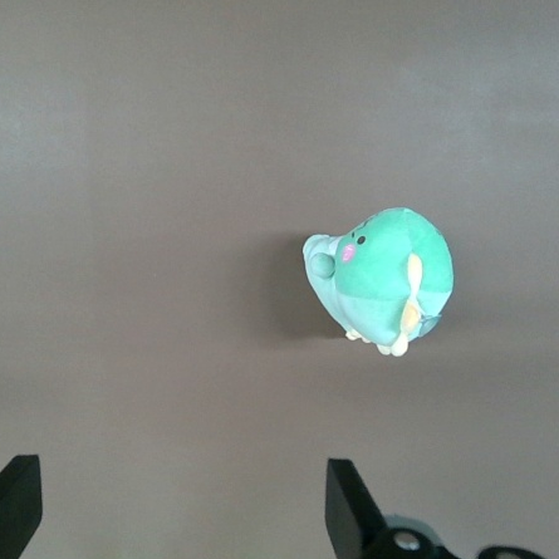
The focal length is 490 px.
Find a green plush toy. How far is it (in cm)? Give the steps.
Pixel: (383, 279)
Edges: (364, 223), (407, 347)
Apparent size = √((407 − 364)² + (347 − 223)²) = 131 px
Actual size ≈ 11.8 cm
Depth = focal length × actual size ÷ apparent size = 490 × 11.8 ÷ 131 = 44.1 cm
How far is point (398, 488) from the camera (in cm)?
64.7
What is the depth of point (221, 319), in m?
0.603
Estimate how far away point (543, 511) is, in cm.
65.3
